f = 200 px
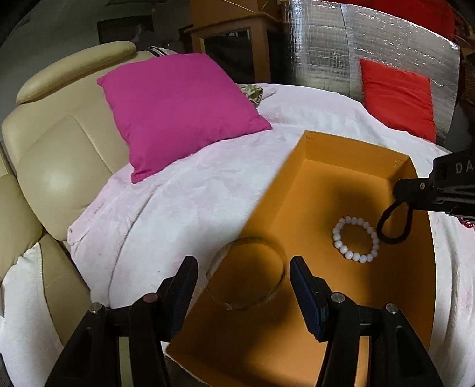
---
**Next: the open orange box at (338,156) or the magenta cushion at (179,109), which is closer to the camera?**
the open orange box

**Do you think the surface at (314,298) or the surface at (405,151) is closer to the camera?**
the surface at (314,298)

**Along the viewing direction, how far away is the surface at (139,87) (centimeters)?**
approx. 39.6 centimeters

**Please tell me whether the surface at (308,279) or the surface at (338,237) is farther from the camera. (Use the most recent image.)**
the surface at (338,237)

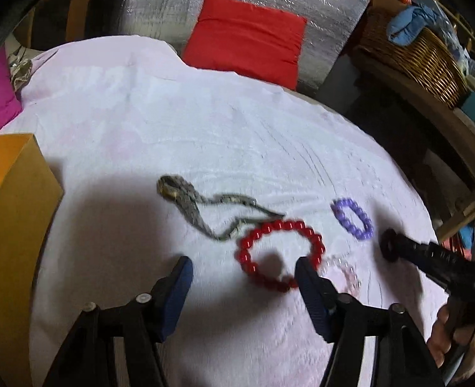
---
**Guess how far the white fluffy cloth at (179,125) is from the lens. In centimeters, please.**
approx. 21.1 centimeters

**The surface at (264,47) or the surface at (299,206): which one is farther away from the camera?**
the surface at (264,47)

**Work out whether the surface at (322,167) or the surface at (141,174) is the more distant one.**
the surface at (322,167)

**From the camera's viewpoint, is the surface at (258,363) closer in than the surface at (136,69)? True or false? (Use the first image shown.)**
true

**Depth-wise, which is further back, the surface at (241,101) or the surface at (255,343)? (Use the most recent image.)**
the surface at (241,101)

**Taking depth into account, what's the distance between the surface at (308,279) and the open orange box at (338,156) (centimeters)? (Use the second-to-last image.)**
approx. 29.4 centimeters

